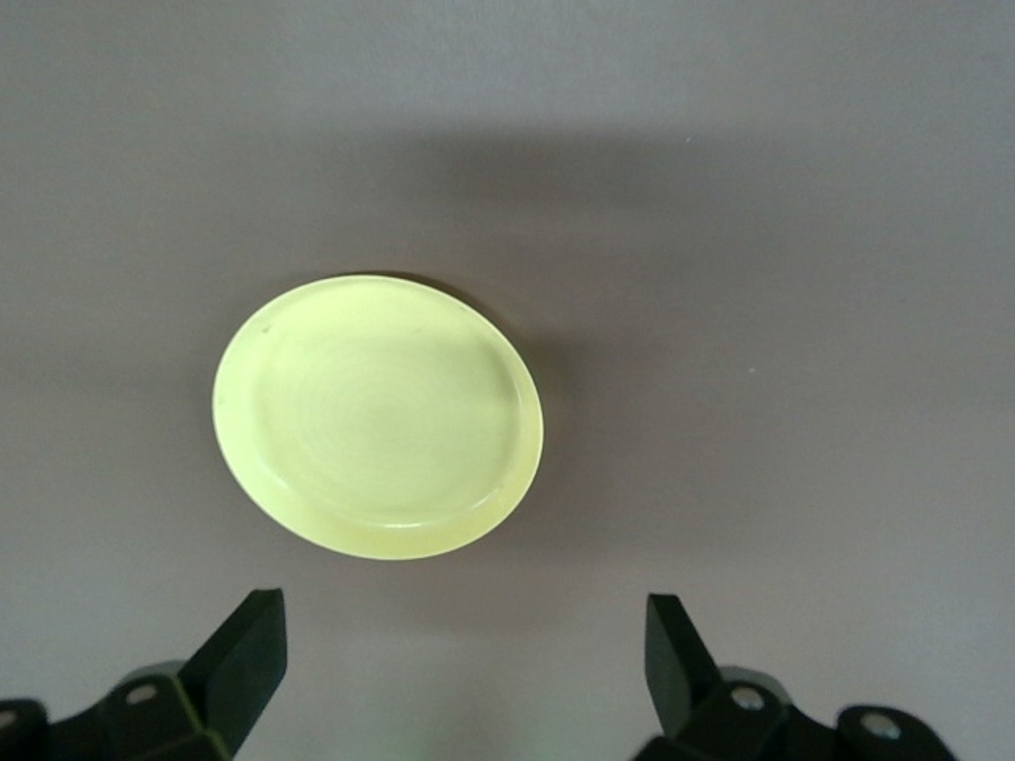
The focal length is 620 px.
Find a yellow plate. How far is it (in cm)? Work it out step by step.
Position in the image: (378, 419)
Opposite edges: (214, 417), (541, 417)
Apparent size = 541 - 214 = 327 px
Real size: about 18.6 cm
Depth = focal length * real size / apparent size = 620 * 18.6 / 327 = 35.3 cm
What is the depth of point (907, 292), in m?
0.326
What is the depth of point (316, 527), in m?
0.386
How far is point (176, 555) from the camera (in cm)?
41.2
